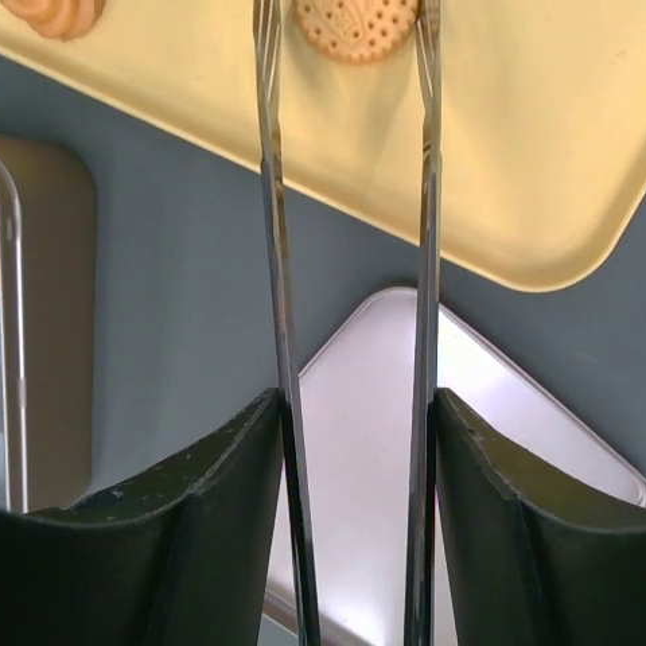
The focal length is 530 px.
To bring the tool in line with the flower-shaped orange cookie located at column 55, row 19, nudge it left.
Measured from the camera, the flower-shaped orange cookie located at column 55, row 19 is 7.9 in away.
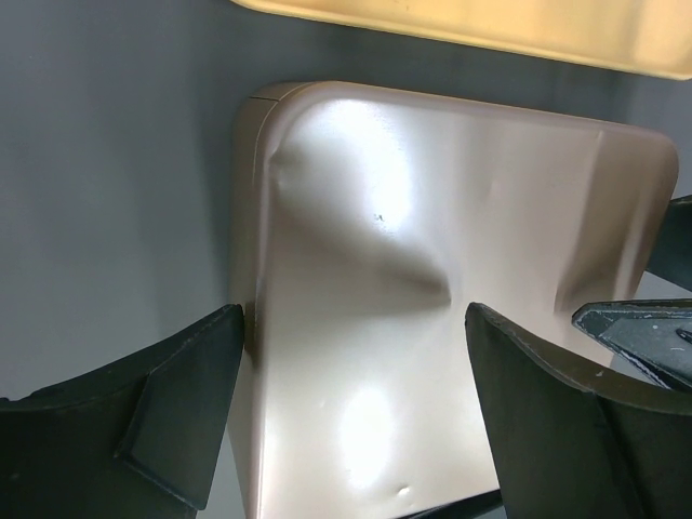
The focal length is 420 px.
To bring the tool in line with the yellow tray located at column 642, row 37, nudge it right.
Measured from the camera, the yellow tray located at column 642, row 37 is 9.1 in away.
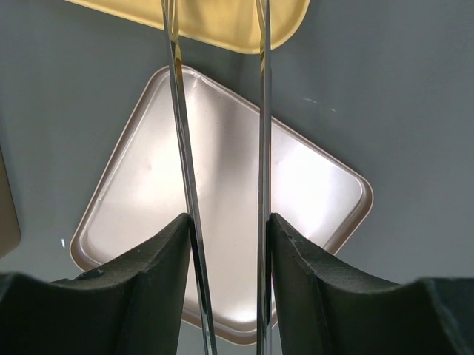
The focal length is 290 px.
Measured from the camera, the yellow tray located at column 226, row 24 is 7.4 in away.
